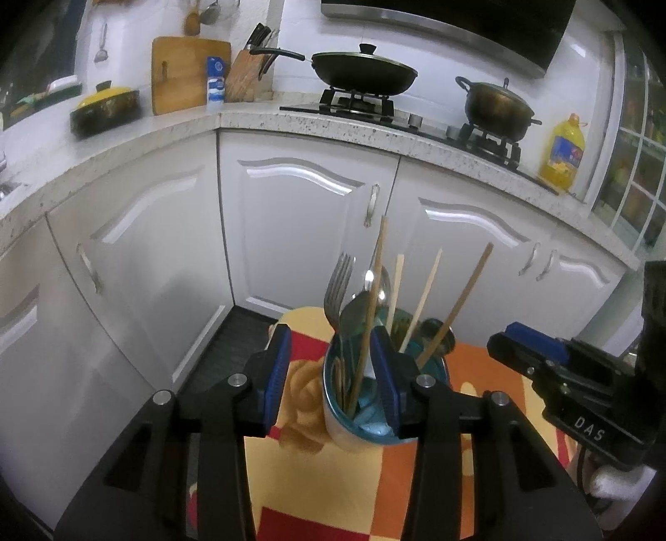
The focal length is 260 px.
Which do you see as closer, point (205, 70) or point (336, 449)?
point (336, 449)

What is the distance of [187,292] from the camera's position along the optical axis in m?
0.63

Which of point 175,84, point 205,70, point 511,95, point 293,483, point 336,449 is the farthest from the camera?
point 205,70

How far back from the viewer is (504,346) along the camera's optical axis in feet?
0.43

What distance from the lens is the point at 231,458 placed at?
1.91 inches

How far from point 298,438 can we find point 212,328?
66.3 cm

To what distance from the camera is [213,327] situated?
811 millimetres

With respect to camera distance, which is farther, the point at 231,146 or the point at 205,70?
the point at 205,70

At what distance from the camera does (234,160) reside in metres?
0.58

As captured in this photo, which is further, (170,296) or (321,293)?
(321,293)

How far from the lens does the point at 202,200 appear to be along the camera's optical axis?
0.59 metres

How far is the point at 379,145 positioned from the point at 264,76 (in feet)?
2.30

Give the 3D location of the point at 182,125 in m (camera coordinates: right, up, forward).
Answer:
(-0.291, 0.293, 0.388)

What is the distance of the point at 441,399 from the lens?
6.9 cm

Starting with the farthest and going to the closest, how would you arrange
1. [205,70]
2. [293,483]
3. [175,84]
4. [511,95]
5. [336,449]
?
[205,70], [175,84], [511,95], [336,449], [293,483]

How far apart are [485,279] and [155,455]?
2.408 feet

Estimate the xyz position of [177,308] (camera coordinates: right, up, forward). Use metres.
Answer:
(-0.408, -0.097, 0.601)

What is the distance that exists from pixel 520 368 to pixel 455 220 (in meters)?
0.49

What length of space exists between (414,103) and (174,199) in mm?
933

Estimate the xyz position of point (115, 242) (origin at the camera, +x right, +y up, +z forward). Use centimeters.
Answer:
(-38.8, 5.5, 34.4)

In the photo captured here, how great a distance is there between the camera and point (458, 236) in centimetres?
55.9

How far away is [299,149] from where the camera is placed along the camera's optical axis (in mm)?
529

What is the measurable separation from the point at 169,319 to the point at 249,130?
1.696ft
